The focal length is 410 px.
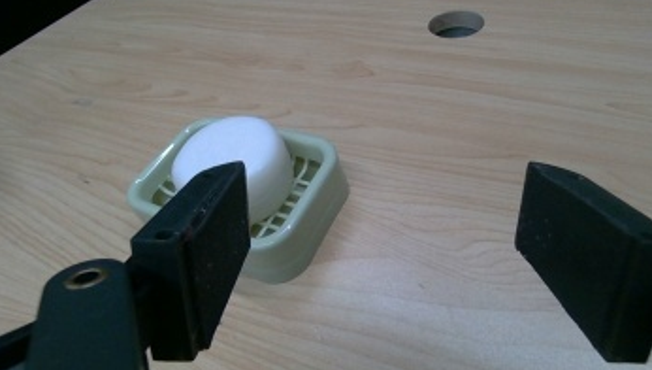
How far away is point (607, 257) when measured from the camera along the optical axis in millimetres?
71

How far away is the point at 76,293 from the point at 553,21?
39.1 centimetres

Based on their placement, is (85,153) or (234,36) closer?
(85,153)

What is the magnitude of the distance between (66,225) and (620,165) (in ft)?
1.20

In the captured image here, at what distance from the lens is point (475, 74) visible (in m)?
0.31

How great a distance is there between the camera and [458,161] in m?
0.26

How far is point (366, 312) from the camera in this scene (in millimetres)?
206

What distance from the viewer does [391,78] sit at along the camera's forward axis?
33.1 cm

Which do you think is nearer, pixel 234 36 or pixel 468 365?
pixel 468 365

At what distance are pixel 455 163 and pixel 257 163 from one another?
0.408 ft

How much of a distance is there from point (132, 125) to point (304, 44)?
6.84 inches

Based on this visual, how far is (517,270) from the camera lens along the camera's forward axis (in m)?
0.20

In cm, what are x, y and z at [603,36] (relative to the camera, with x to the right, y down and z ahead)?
(22.1, -11.8, 30.8)

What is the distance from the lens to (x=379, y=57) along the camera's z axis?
1.162 ft

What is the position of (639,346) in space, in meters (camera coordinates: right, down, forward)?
(0.056, 0.029, 0.070)

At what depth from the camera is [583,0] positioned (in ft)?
1.14

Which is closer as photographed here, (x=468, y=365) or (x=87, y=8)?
(x=468, y=365)
